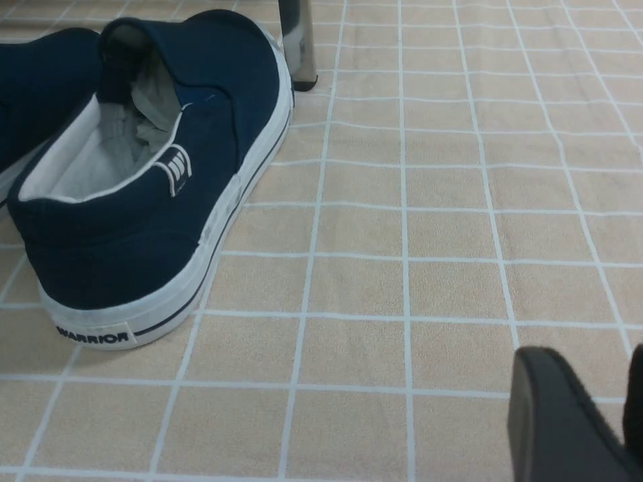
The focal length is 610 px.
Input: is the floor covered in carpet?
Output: No, it's covered in beige tiles with light grout lines.
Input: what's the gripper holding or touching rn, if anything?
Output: nothing that I can see
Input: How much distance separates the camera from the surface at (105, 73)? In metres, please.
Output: about 0.318 m
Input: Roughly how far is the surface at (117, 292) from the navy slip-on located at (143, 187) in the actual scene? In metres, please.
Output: about 0.043 m
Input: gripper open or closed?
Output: can't tell, it's mostly out of frame
